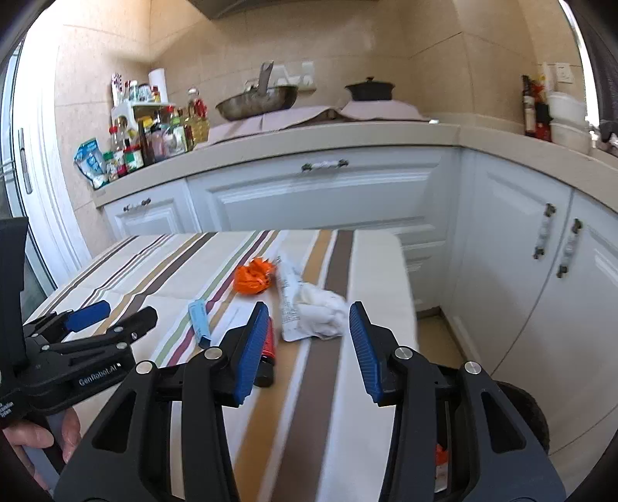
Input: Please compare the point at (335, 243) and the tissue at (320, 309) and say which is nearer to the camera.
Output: The tissue at (320, 309) is nearer the lens.
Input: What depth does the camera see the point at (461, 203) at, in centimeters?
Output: About 62.1 centimeters.
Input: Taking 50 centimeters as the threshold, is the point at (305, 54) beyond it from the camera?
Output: Yes.
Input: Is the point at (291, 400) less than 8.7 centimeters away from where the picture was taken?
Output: No.
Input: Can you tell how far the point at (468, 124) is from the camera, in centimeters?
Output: 59.1 centimeters or so.
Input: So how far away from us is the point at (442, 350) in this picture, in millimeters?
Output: Close to 750 millimeters.
